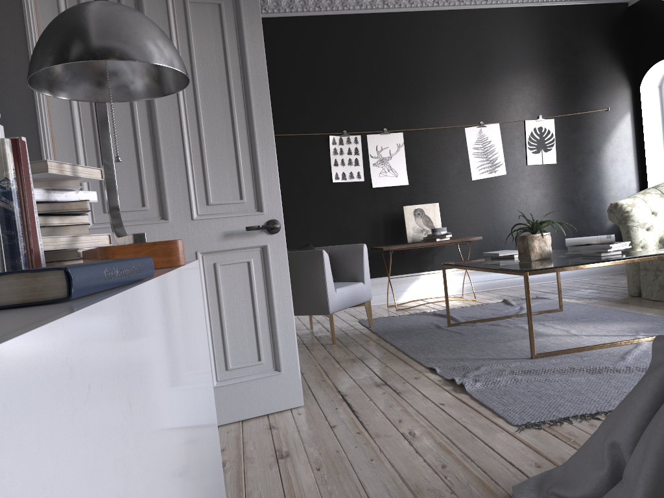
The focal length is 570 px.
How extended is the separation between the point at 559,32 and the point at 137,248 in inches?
300

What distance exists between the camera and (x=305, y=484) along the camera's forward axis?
7.02 feet

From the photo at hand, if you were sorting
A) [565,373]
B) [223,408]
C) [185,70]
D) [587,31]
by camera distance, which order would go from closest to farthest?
[185,70]
[223,408]
[565,373]
[587,31]

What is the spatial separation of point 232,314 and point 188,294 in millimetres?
1803

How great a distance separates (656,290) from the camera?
5233mm

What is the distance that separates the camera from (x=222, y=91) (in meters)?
2.97

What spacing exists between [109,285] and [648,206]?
19.8ft

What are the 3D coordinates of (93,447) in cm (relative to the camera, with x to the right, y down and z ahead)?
(-16, 12, 37)

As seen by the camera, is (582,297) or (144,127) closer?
(144,127)

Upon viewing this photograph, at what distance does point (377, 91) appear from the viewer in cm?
699

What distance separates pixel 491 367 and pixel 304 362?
139cm

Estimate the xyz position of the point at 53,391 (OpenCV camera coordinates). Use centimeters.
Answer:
(-15, 7, 31)

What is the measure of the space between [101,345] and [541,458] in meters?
2.08

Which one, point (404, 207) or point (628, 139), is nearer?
point (404, 207)

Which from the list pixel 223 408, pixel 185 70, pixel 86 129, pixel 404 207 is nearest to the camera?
pixel 185 70

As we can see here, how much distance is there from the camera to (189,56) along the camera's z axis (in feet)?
9.50

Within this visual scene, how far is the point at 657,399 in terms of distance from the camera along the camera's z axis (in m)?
1.56

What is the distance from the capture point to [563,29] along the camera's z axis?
738 centimetres

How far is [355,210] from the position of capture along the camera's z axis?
6980 millimetres

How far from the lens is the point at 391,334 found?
4953mm

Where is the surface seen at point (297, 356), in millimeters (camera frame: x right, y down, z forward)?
(-188, 522, 3113)

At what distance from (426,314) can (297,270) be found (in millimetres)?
1606

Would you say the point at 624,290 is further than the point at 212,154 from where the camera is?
Yes
